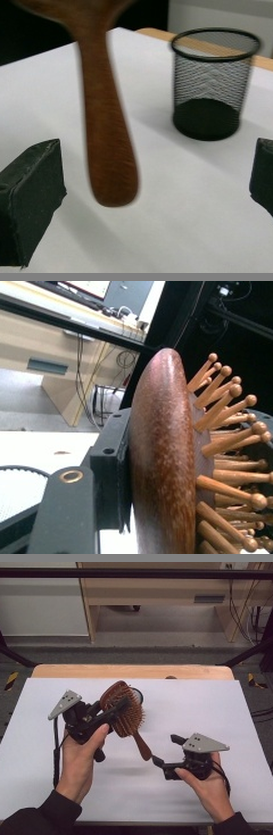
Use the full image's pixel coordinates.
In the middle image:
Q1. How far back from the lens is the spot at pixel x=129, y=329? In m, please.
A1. Roughly 1.626 m.

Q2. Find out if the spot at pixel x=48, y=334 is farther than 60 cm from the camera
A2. Yes.

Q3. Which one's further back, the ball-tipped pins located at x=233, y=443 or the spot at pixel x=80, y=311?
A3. The spot at pixel x=80, y=311.

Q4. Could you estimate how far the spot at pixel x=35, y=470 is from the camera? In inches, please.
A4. Roughly 11.1 in.

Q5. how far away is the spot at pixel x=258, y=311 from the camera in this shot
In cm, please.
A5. Roughly 124.8 cm.

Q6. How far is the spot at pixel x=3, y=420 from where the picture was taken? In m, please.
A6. Roughly 1.581 m.

